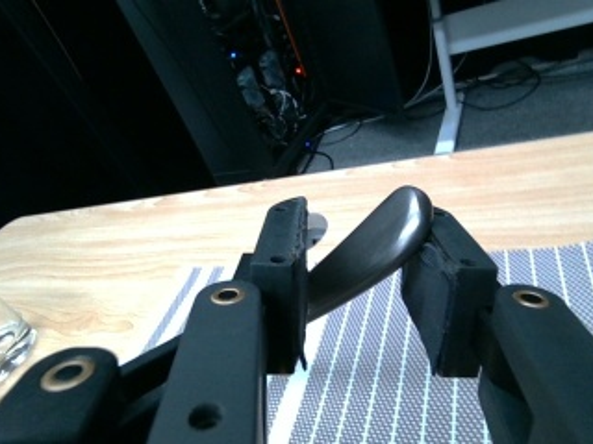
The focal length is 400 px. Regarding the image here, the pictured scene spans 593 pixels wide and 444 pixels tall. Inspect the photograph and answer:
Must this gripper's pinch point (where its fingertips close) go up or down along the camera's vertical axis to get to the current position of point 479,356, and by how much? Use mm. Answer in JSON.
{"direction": "down", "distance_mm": 19}

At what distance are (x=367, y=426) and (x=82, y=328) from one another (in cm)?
26.1

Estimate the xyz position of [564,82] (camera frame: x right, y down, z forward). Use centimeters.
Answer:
(104.2, -54.5, 148.6)

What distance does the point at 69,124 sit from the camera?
1387 millimetres

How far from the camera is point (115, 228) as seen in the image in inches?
18.49

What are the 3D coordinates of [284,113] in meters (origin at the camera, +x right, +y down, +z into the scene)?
(-0.049, -0.472, 1.756)

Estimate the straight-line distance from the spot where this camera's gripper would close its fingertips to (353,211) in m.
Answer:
0.205

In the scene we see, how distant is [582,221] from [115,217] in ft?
1.539

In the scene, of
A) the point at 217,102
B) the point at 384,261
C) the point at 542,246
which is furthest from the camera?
the point at 217,102

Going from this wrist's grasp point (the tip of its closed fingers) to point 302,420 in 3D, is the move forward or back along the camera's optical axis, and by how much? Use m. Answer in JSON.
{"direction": "forward", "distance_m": 0.086}

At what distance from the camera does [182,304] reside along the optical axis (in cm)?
31.1

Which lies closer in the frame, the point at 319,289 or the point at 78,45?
the point at 319,289

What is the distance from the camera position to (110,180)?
1528mm

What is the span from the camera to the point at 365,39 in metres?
1.432

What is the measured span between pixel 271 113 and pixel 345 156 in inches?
14.13

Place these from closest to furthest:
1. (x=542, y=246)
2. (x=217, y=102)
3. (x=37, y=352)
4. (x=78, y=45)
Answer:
(x=542, y=246)
(x=37, y=352)
(x=78, y=45)
(x=217, y=102)

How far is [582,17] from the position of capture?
1248 mm

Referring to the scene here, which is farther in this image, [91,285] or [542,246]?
[91,285]

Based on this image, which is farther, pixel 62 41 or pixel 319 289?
pixel 62 41

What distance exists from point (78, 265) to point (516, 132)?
1420mm

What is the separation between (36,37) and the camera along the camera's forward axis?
1.230 m

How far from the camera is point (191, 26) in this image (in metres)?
1.334

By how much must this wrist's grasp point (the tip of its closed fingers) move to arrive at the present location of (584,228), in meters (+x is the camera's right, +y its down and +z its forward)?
(0.146, -0.003, 0.103)

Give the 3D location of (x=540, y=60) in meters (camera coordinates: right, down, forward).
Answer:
(1.053, -0.701, 1.656)

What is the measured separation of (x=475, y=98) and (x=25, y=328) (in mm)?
1737

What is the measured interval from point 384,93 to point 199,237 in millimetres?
1338

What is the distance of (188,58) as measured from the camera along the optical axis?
4.606 feet
